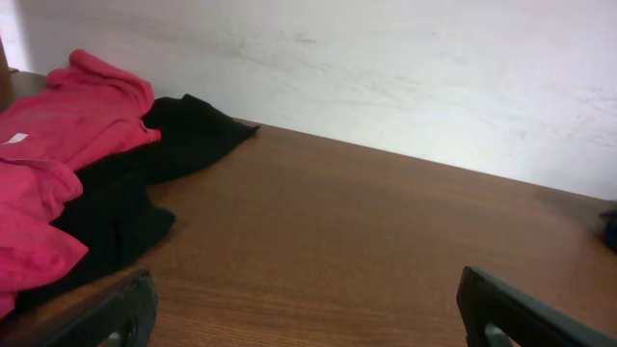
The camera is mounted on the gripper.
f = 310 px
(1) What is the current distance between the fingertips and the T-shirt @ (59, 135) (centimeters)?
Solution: 41.0 cm
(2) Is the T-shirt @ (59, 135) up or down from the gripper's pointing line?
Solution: down
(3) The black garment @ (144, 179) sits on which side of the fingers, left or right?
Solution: left
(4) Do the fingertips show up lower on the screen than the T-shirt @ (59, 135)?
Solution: yes
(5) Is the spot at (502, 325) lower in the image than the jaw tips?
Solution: yes
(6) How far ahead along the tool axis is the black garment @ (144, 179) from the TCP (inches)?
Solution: 10.0 in
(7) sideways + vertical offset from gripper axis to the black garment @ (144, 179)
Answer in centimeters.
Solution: left 19.4 cm; down 9.5 cm
